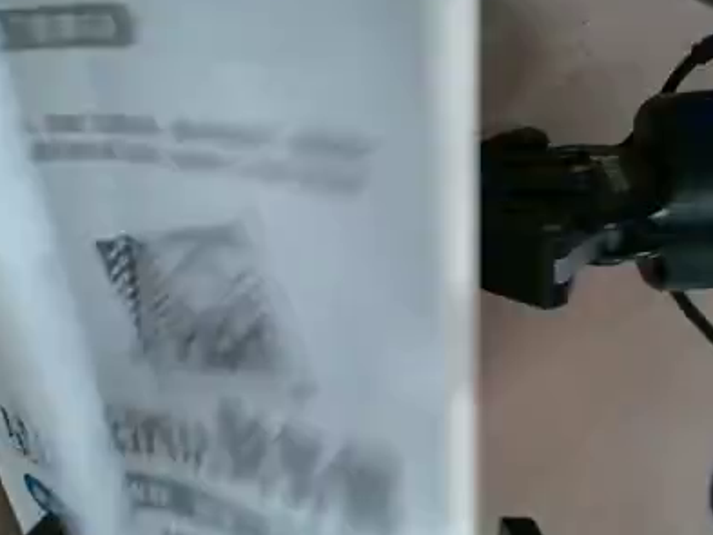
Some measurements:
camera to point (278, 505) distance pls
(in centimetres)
about 12.9 cm
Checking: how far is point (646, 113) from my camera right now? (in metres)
about 0.260 m
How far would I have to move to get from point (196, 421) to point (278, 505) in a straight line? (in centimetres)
about 2.2 cm
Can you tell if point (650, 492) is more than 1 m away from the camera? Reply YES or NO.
NO
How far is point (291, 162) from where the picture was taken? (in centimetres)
about 10.7 cm
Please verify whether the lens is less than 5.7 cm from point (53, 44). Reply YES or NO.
NO
